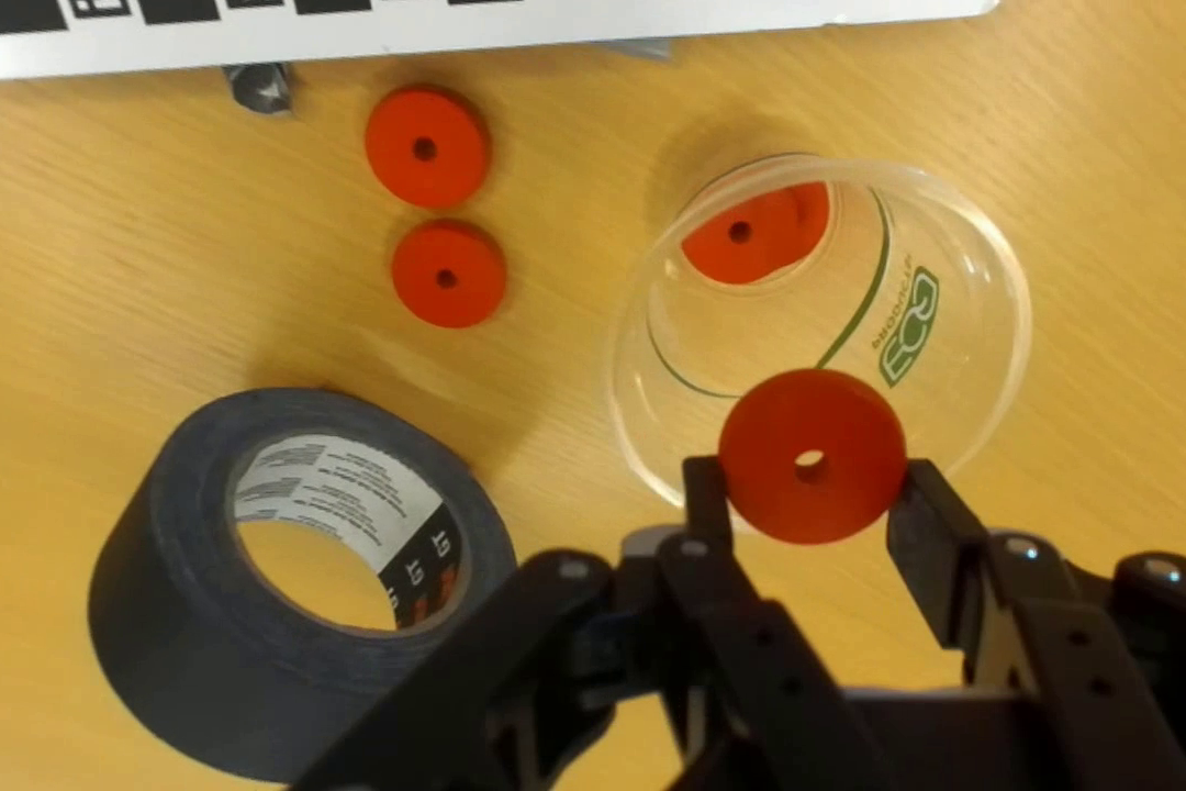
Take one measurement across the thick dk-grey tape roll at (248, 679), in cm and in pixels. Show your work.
Actual size ≈ 12.3 cm
Edge pixels: (128, 708), (417, 430)
Size in the image = √((417 − 128)² + (708 − 430)²) = 401 px
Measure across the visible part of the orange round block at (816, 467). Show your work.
Actual size ≈ 3.7 cm
Edge pixels: (790, 371), (836, 539)
Size in the image = √((836 − 790)² + (539 − 371)²) = 174 px
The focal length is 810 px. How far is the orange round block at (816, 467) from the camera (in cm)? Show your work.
Distance from the camera = focal length × actual size ÷ size in the image = 810 × 3.7 ÷ 174 = 17.2 cm
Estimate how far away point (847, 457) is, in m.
0.17
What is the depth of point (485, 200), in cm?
26.4
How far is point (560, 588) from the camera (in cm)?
11.3
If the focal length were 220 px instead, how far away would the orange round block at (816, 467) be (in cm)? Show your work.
Distance from the camera = focal length × actual size ÷ size in the image = 220 × 3.7 ÷ 174 = 4.7 cm
